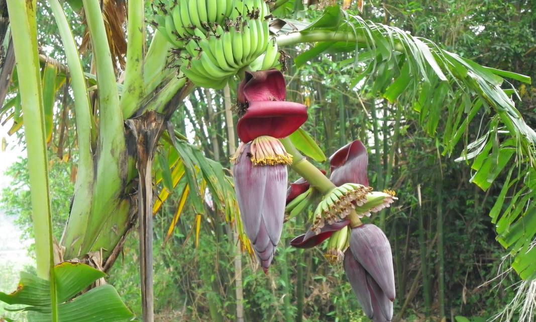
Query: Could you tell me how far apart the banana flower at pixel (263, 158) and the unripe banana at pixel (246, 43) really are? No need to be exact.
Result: 0.3 meters
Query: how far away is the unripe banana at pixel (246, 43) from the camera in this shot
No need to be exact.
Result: 1.8 meters
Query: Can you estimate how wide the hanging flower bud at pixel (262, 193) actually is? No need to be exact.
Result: 0.1 meters
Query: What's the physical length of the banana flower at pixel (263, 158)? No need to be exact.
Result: 0.4 meters
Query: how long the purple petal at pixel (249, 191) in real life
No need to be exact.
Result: 0.2 meters
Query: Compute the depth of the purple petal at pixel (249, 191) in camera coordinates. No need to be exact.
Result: 1.7 meters
